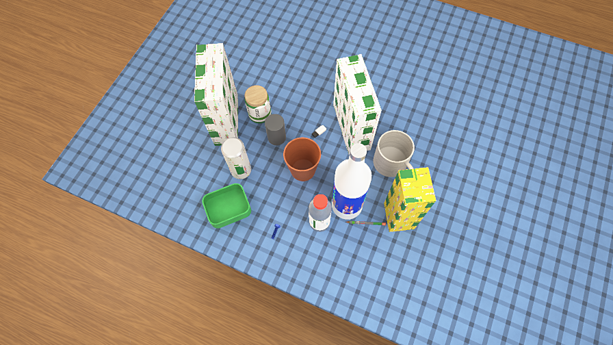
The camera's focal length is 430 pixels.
[INFO] distance from the jar seen at (257, 103) to the spot at (230, 114): 79 millimeters
[INFO] viewer distance to the jar seen at (257, 103): 1076 millimeters
[INFO] the tray seen at (226, 205) or the spot at (287, 1) in front: the tray seen at (226, 205)
